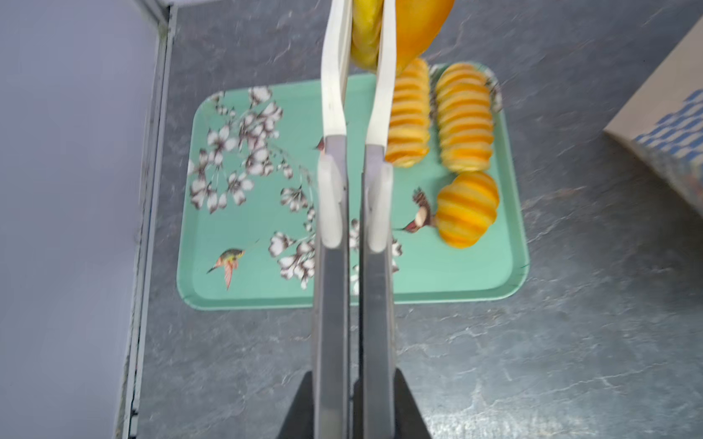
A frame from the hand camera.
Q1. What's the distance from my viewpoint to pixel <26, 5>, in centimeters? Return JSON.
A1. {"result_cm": 34.1}

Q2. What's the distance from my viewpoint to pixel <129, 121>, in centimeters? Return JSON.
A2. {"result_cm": 47.0}

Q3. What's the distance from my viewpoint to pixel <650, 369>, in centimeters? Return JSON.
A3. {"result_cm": 31.0}

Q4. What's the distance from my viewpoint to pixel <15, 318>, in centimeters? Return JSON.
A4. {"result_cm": 30.6}

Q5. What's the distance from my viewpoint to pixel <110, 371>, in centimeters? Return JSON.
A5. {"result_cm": 39.4}

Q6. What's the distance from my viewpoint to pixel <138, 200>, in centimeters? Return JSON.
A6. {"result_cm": 47.0}

